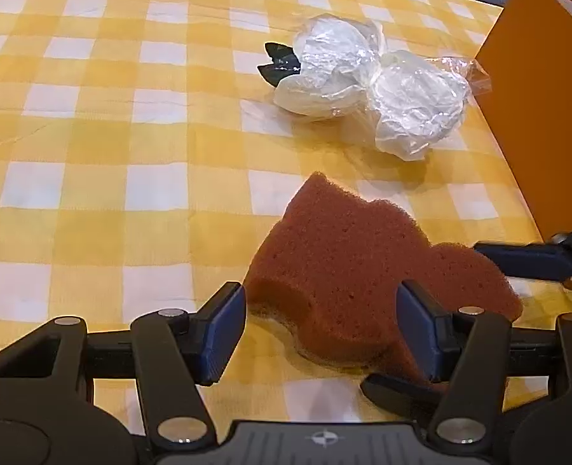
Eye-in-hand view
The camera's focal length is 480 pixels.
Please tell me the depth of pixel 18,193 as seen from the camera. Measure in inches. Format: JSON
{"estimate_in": 7.7}
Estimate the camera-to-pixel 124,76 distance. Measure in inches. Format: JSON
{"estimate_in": 10.1}
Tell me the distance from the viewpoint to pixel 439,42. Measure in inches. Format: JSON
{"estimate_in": 15.2}
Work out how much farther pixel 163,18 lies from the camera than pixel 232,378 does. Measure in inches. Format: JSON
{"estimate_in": 4.7}
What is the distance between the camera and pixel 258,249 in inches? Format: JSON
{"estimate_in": 7.7}
